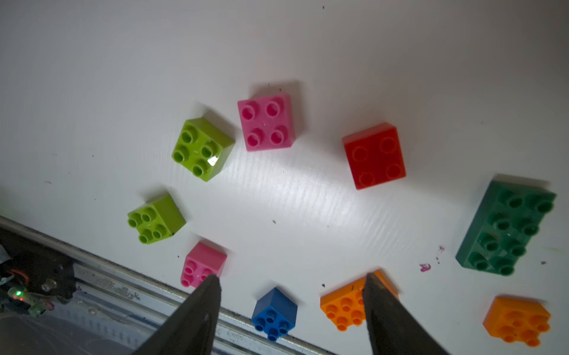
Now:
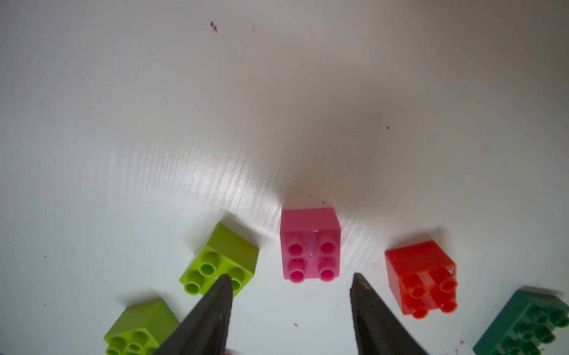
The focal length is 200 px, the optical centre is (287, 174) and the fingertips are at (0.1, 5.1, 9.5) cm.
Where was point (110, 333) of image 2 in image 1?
[131, 212]
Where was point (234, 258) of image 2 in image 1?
[209, 134]
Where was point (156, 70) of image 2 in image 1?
out of view
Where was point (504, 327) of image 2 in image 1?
[480, 222]
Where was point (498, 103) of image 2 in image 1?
out of view
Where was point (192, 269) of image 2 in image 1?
[179, 144]
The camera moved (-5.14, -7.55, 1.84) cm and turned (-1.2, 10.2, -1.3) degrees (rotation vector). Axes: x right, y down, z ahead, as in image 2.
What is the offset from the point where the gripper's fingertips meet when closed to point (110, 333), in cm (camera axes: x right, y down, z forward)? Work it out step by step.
Same point in image 1: (131, 212)
Lens distortion: small
Without the rotation = (131, 212) rotated by (1.2, -10.2, 1.3) degrees = (64, 210)
Parallax in y = 210 − 333 = -123 px
Pixels from centre = 210 − 174 = 36 px
Depth = (focal length × move down − pixels from centre × move ahead) / parallax = (200 × (-7.55) − 36 × 1.84) / (-123) = (-1510 − 66.24) / (-123) = -1576.24 / (-123) = 12.8 cm
Right of the camera ≈ -11.4 cm
Down from the camera ≈ 9.5 cm
From the fingertips = (right, down, depth) − fingertips = (-11.4, 9.5, 12.8) − (0.1, 5.1, 9.5) = (-11.5, 4.4, 3.3) cm
Between the fingers? no
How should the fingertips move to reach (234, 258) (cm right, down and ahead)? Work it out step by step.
Same point in image 1: (209, 134)
Lens distortion: small
Without the rotation = (209, 134) rotated by (1.2, -10.2, 1.3) degrees = (165, 123)
Parallax in y = 123 − 258 = -135 px
Pixels from centre = 123 − 174 = -51 px
Depth = (focal length × move down − pixels from centre × move ahead) / parallax = (200 × (-7.55) − (-51) × 1.84) / (-135) = (-1510 − (-93.84)) / (-135) = -1416.16 / (-135) = 10.5 cm
Right of the camera ≈ -2.8 cm
Down from the camera ≈ 4.1 cm
From the fingertips = (right, down, depth) − fingertips = (-2.8, 4.1, 10.5) − (0.1, 5.1, 9.5) = (-2.9, -1.0, 1.0) cm
Between the fingers? maybe
